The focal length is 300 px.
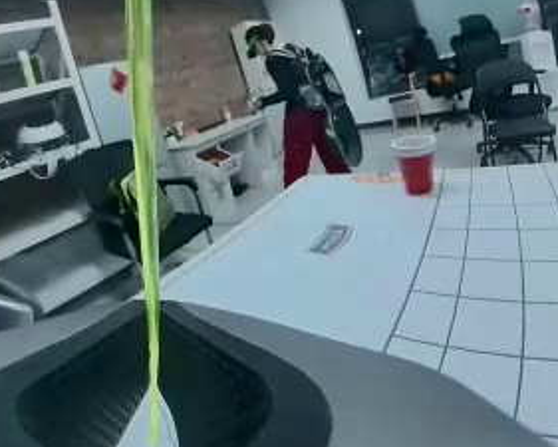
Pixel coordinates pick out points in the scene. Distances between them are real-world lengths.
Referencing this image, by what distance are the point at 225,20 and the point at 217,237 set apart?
2891mm

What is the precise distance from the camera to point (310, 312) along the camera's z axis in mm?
361

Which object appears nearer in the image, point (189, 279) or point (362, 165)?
point (189, 279)

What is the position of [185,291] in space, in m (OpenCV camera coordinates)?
(-0.130, 0.103, 0.434)

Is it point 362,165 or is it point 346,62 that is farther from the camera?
point 346,62

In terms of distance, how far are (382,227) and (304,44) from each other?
15.509 ft

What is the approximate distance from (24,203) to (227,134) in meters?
1.881

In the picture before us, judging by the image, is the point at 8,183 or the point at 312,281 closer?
the point at 312,281

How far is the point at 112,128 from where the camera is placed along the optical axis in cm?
169.6

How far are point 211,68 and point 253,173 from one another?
1.385 m

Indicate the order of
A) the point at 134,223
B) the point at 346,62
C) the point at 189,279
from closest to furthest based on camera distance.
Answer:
the point at 189,279 → the point at 134,223 → the point at 346,62

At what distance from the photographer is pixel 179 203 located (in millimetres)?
2529

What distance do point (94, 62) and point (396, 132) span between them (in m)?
3.677

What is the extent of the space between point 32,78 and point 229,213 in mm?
2037

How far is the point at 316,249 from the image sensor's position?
0.481 meters

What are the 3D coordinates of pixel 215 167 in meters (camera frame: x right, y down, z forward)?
(-0.523, -0.464, 2.507)

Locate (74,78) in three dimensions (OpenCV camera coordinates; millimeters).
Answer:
(-1193, -860, 1370)

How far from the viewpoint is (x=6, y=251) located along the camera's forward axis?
1257 mm

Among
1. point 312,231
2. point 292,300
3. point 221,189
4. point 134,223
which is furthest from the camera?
point 221,189

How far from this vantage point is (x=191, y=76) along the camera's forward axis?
9.779ft

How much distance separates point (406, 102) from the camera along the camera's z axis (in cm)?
393.1

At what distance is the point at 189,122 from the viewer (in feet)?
9.929

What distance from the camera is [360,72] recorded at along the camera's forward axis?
4285 millimetres
